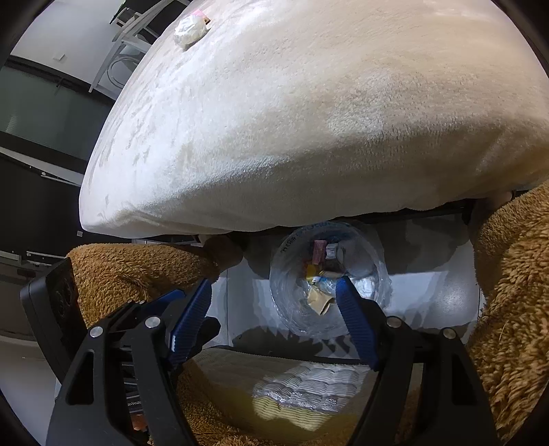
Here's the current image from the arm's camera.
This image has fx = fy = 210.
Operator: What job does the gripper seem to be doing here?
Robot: Clearing up litter
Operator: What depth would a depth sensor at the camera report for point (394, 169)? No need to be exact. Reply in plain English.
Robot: 131 mm.
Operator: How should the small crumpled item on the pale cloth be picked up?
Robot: Pinch it lightly from above without catching the cloth underneath.
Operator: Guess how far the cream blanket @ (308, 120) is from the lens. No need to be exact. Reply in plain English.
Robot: That's 121 mm.
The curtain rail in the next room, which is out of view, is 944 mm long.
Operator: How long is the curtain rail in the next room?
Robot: The curtain rail is 944 mm long.
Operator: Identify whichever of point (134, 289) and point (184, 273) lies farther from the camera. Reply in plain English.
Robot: I think point (184, 273).
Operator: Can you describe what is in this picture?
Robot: A gripper with blue tips is near a round container with a clear plastic liner and scraps inside, below a surface covered in pale cloth and between fuzzy brown material on both sides.
